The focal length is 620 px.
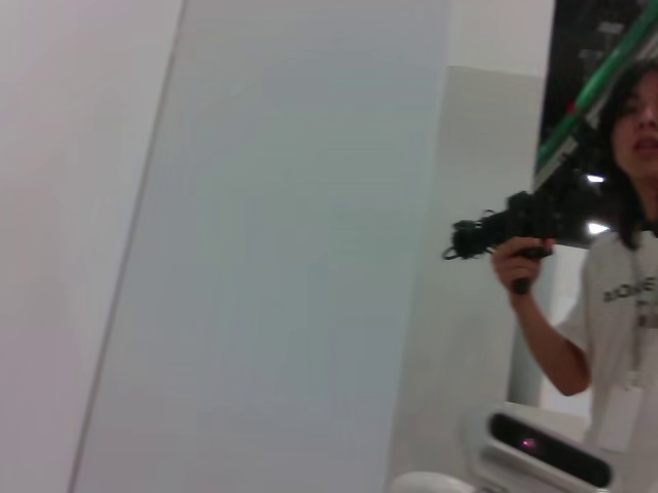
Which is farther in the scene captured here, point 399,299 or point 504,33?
point 504,33

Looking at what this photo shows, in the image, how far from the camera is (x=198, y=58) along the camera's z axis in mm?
871

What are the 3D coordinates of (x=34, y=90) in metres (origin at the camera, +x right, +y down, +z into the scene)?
(-0.265, -0.146, 0.584)

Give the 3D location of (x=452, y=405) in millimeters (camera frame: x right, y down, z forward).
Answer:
(372, 445, 1791)

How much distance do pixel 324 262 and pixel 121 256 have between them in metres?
0.26

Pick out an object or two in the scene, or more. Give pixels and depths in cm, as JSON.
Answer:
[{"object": "person", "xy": [617, 309], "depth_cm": 113.5}]

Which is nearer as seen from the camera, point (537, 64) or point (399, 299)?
point (399, 299)

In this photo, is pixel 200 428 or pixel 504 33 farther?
pixel 504 33

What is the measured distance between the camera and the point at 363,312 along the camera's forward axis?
800mm

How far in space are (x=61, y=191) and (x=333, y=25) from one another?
0.44 meters

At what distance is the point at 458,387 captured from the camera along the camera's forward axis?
70.84 inches

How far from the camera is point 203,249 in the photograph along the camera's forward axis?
0.82m

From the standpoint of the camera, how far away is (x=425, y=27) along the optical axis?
0.88m

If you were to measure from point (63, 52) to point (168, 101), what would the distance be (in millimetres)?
242

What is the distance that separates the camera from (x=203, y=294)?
2.640ft

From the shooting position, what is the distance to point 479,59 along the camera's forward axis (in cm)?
197.8

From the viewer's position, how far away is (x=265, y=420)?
0.78 metres

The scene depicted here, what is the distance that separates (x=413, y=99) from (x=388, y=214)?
16.6 cm
